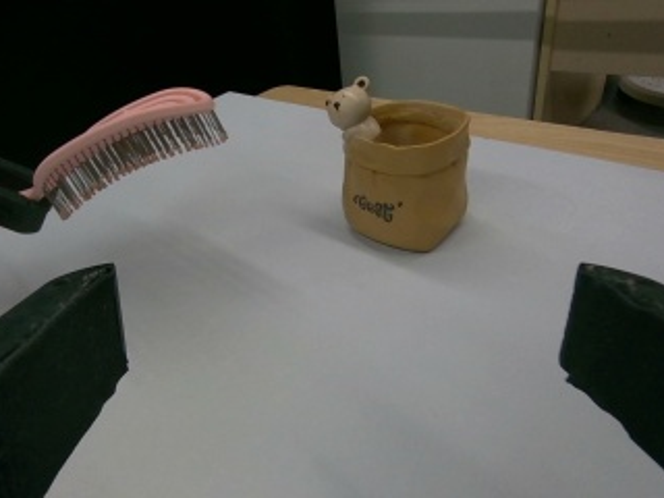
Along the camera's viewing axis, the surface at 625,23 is 47.0 inches out.
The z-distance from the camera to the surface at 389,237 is 11.7 inches.
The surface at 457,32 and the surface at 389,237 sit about 52.9 inches from each other.
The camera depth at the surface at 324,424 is 8.3 inches.
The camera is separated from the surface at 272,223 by 14.0 inches.
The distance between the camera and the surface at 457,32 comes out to 55.7 inches.
